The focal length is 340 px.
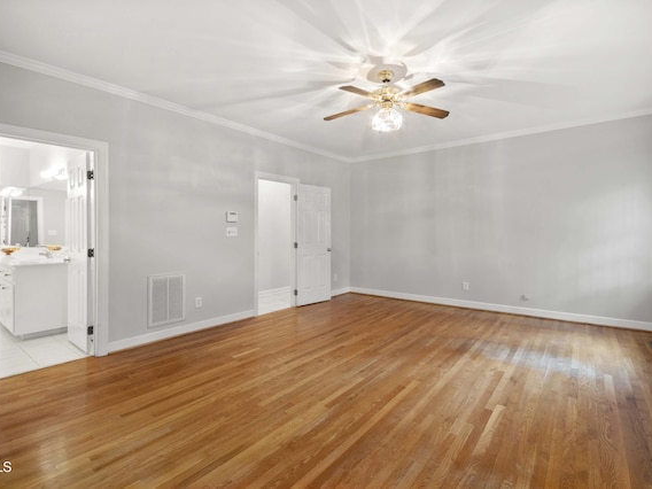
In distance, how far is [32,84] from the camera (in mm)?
3308

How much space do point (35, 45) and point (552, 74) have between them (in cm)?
475

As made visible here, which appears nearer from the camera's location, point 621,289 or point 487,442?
point 487,442

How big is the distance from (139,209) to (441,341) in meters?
3.91

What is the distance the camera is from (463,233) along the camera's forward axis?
229 inches

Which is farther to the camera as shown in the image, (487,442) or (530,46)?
(530,46)

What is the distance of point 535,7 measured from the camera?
2.30 metres

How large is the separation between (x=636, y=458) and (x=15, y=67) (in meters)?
5.61

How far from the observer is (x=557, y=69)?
3.19 m

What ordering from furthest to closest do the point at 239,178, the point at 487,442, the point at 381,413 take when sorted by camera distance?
the point at 239,178
the point at 381,413
the point at 487,442

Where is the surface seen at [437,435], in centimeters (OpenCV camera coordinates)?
(73, 125, 218)

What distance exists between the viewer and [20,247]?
570 centimetres

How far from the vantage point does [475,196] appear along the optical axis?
18.6ft

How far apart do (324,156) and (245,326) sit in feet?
11.8

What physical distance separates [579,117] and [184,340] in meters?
6.06

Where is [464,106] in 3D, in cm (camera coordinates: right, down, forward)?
(176, -175, 419)

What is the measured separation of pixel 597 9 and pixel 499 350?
320cm

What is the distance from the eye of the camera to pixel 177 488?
1775 mm

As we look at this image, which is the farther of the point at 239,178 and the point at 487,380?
the point at 239,178

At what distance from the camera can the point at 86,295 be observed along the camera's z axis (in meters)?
3.79

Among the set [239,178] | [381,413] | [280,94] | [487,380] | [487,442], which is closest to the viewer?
[487,442]

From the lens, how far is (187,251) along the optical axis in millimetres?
4528

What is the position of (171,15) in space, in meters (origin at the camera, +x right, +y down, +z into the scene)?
(-1.13, -1.69, 2.55)
